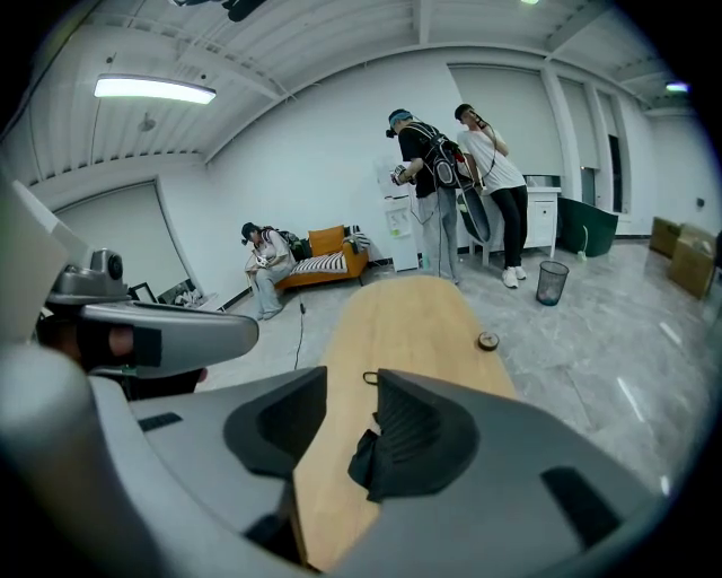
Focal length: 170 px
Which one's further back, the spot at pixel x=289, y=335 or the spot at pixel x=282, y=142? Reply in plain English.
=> Probably the spot at pixel x=282, y=142.
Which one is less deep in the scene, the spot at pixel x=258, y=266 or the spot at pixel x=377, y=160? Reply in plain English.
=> Should be the spot at pixel x=377, y=160.
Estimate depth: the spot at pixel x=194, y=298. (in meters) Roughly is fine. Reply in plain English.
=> 2.2 m, roughly.
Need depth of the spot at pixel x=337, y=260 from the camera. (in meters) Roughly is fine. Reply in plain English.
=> 1.9 m.
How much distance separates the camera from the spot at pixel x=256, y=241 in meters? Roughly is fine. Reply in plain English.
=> Around 1.9 m.
